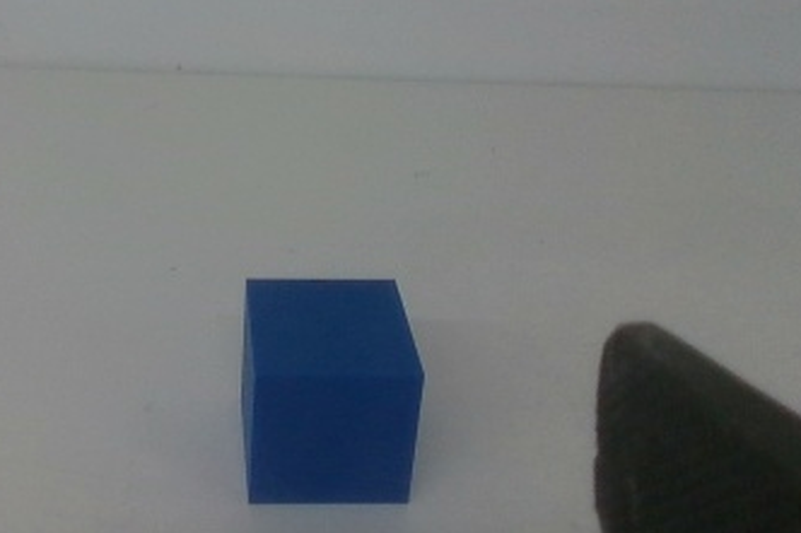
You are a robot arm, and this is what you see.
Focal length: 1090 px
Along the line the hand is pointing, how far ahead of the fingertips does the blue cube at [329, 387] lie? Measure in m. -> 0.170 m
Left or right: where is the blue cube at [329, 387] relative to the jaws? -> right
